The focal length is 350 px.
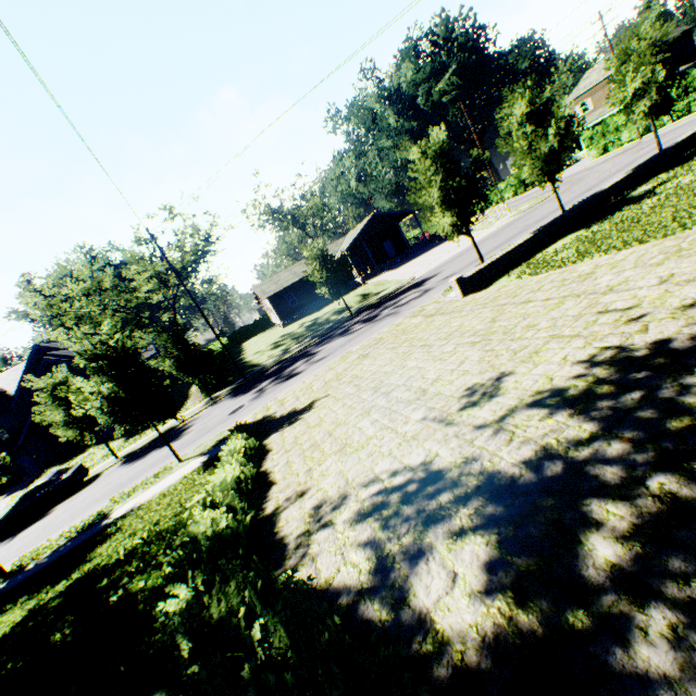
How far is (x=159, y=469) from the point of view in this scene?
15.1 meters

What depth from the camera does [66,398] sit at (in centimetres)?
2172

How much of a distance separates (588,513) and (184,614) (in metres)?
3.64

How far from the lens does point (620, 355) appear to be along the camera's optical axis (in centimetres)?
441

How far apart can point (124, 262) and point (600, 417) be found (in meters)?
91.6

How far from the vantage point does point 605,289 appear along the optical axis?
6.67 meters

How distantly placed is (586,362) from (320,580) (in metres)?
4.24

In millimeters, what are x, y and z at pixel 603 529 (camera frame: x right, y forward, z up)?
(1942, 2650, -1379)

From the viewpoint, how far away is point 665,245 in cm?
710

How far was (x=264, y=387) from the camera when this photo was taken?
19781 millimetres

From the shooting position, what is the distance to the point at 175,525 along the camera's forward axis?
7203 mm

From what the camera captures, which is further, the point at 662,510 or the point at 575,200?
the point at 575,200

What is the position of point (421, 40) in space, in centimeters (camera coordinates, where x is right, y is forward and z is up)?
(1396, 6619, 5843)

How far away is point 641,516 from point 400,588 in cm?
199

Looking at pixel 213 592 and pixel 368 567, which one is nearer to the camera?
pixel 213 592

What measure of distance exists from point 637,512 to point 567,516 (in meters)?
0.48

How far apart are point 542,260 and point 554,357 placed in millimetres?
9977

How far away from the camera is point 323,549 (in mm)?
4066

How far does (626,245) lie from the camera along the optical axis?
28.7 feet

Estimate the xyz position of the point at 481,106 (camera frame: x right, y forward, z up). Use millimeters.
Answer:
(25577, 66812, 46456)

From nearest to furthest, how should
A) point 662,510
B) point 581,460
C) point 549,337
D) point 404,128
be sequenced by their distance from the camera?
point 662,510 → point 581,460 → point 549,337 → point 404,128

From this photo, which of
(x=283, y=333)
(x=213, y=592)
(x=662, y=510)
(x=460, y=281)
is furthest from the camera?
(x=283, y=333)

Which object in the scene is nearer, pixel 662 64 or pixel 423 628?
pixel 423 628
